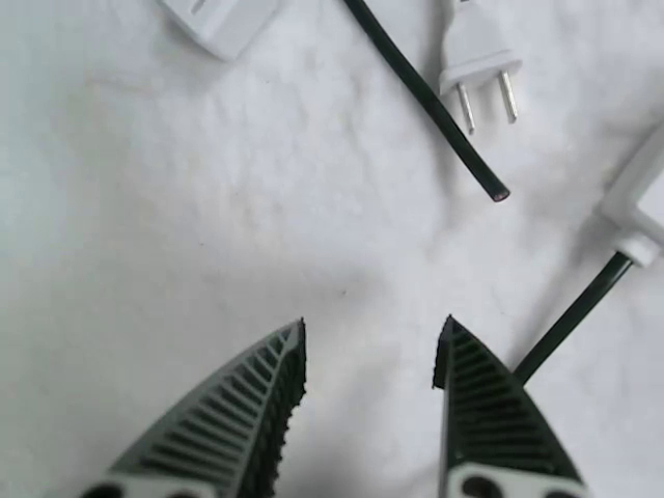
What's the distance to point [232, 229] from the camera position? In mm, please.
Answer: That's 158 mm.
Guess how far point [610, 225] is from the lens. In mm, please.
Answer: About 138 mm from the camera.
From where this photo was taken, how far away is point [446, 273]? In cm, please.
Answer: Maybe 14.7 cm.
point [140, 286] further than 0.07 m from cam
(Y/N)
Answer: Y
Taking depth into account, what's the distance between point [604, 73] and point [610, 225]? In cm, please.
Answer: I'd say 4.4 cm.
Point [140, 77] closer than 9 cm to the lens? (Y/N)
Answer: N
